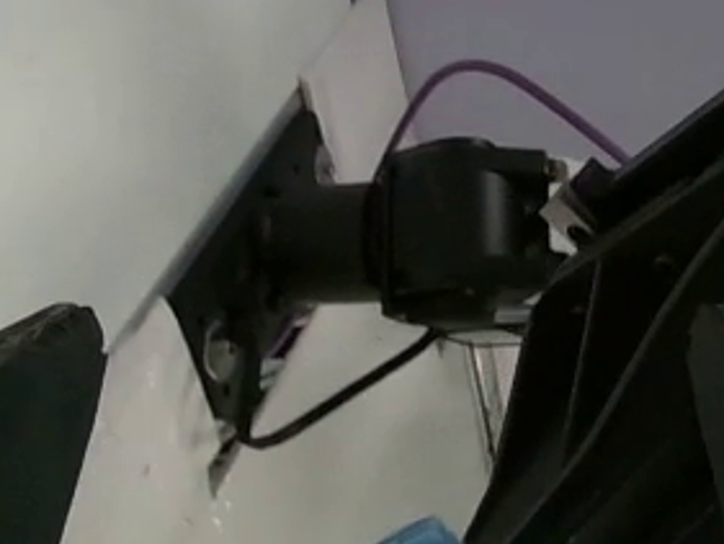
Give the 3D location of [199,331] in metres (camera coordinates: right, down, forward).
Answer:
(-0.072, 0.026, 0.461)

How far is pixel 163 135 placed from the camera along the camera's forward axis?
0.443 metres

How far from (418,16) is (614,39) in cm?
14.7

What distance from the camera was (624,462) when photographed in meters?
0.182

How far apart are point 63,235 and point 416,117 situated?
0.473 meters

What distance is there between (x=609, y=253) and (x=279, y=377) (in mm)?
374

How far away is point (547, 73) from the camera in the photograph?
748mm

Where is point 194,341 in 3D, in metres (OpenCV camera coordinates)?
(-0.073, 0.030, 0.456)

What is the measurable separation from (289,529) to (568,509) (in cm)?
40.7

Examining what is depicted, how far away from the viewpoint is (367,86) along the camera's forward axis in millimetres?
705

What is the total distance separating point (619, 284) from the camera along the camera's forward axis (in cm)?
20.1

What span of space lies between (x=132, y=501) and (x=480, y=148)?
0.705 ft

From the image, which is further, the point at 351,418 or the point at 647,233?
the point at 351,418

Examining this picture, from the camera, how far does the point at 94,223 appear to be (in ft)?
1.284

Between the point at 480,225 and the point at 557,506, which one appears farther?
the point at 480,225

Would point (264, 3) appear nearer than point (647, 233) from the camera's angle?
No

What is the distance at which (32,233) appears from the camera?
0.355 m

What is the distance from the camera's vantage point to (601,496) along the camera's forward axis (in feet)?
0.605

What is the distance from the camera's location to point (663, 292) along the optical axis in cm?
19.9

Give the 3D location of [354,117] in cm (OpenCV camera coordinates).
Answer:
(-0.5, -10.4, 67.7)

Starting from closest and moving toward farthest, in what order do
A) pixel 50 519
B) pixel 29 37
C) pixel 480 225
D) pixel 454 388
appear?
pixel 50 519
pixel 29 37
pixel 480 225
pixel 454 388

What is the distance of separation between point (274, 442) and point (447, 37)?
356mm

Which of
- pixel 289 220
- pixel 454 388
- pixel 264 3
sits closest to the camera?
pixel 289 220
